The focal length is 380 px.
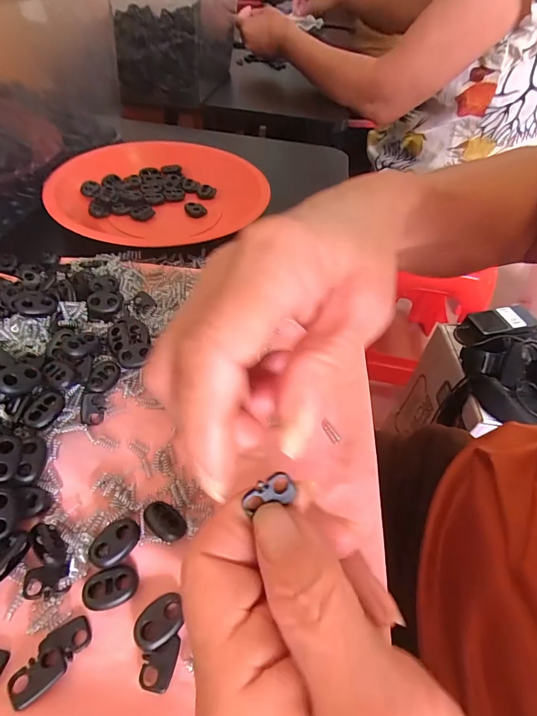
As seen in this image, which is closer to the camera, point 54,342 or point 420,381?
point 54,342

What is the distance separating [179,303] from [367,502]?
0.180 m

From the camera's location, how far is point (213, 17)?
71.5 cm

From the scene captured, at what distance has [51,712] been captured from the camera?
131 millimetres

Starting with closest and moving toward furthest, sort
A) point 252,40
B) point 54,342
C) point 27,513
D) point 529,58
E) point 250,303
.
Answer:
point 250,303
point 27,513
point 54,342
point 529,58
point 252,40

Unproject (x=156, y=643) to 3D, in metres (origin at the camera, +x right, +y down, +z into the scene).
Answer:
(-0.044, 0.111, 0.147)

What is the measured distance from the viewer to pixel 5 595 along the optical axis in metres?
0.156

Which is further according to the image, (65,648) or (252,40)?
(252,40)

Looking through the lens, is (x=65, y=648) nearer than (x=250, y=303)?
No

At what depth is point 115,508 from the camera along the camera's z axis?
0.580 ft

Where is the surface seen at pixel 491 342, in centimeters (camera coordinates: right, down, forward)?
(38.7, -2.6, 65.4)

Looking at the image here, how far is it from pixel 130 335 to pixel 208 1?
0.763m

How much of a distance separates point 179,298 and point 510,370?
0.569 meters

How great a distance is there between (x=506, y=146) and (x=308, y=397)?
2.278ft

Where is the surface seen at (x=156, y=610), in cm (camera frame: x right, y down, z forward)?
(-4.5, 10.2, 15.3)

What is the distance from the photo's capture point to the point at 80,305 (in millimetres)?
247

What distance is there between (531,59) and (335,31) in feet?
2.849

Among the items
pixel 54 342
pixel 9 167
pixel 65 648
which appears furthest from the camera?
pixel 9 167

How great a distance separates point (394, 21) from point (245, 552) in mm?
1432

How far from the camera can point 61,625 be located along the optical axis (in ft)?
0.493

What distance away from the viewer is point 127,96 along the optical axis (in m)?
0.584

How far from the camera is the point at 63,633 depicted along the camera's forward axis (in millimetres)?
149

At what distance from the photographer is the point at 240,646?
97 millimetres
